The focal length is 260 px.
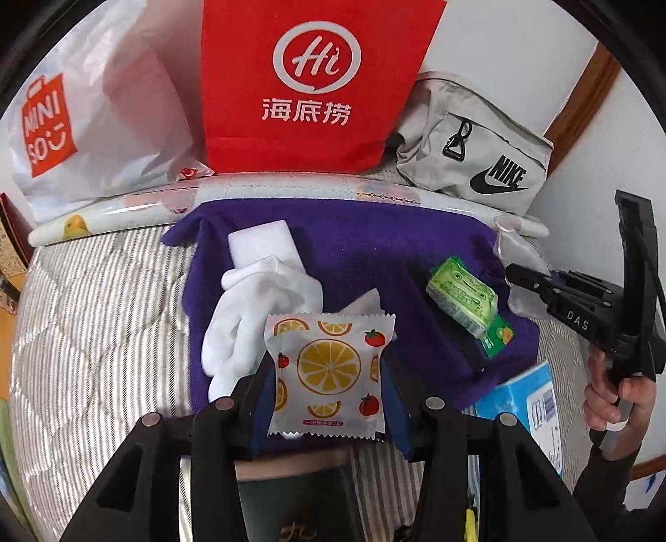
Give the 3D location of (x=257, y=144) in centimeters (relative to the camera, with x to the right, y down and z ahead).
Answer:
(-8.3, -16.7, 25.3)

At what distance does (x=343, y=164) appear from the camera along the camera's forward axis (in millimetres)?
303

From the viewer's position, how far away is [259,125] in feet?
0.759

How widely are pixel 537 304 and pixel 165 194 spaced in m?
0.372

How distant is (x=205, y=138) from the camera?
0.231 meters

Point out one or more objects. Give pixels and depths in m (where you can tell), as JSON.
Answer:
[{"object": "green tissue pack", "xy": [462, 292], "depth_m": 0.224}, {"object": "blue box", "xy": [525, 396], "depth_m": 0.166}, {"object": "grey Nike pouch", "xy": [479, 138], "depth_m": 0.263}, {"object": "purple cloth", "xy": [354, 242], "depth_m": 0.262}, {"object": "red Haidilao bag", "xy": [316, 84], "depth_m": 0.197}, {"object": "white Miniso bag", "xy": [83, 125]}]

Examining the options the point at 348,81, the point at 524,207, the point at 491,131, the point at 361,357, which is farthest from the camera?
the point at 524,207

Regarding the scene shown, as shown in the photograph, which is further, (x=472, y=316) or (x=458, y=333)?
(x=458, y=333)

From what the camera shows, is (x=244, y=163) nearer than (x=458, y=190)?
Yes

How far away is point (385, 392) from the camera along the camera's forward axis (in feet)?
0.330

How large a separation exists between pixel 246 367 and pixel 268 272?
0.060 meters

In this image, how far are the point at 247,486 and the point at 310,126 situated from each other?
0.322m

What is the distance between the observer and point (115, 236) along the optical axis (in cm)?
20.6

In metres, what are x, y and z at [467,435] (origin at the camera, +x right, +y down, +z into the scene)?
(0.044, 0.047, 0.064)

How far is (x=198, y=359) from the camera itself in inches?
5.92

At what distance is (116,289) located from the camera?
0.607 ft

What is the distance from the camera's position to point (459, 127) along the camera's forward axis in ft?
0.857

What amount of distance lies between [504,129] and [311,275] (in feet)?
1.173
